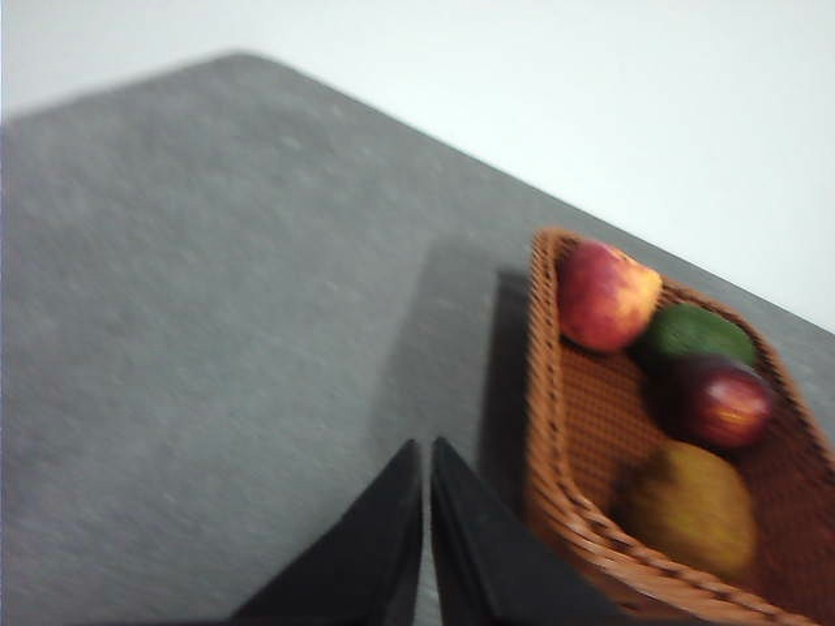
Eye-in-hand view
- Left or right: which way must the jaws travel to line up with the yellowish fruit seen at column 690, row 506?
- right
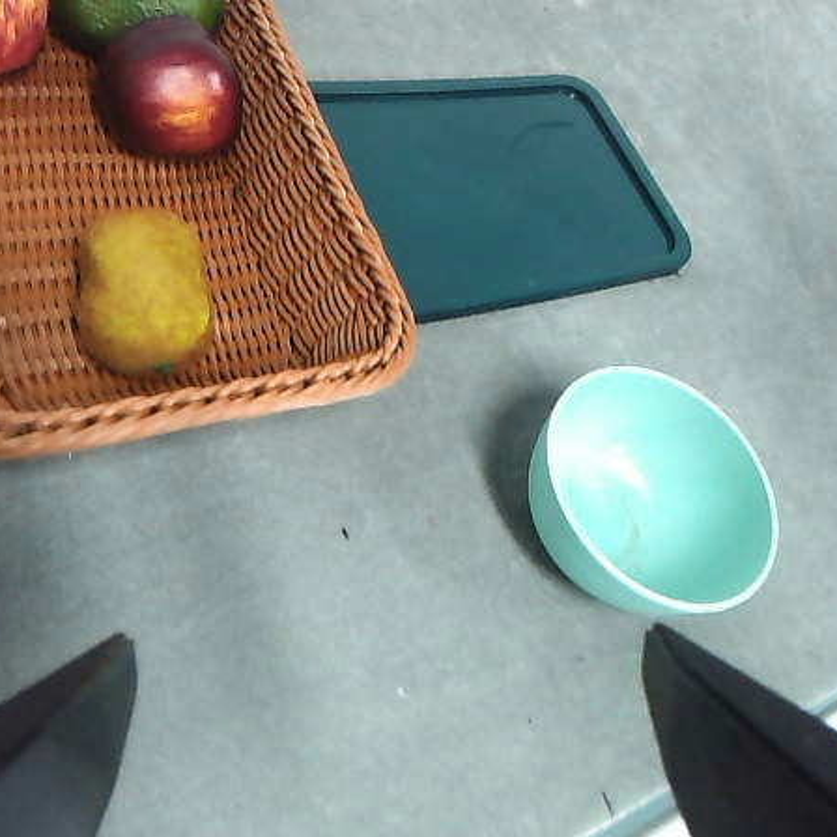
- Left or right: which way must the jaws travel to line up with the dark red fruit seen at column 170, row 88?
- left
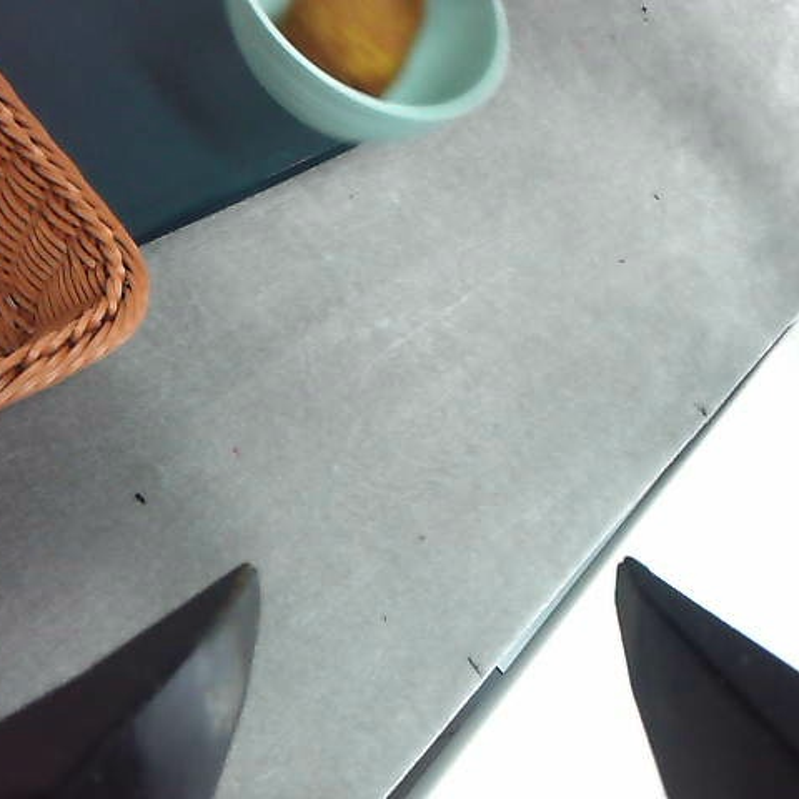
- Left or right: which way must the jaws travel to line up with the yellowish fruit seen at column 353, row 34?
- left
